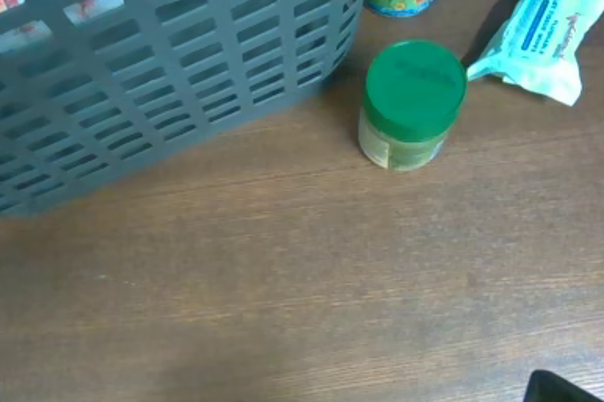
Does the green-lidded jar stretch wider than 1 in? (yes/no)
Yes.
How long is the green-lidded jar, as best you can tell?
3.8 in.
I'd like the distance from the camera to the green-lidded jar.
13.3 in.
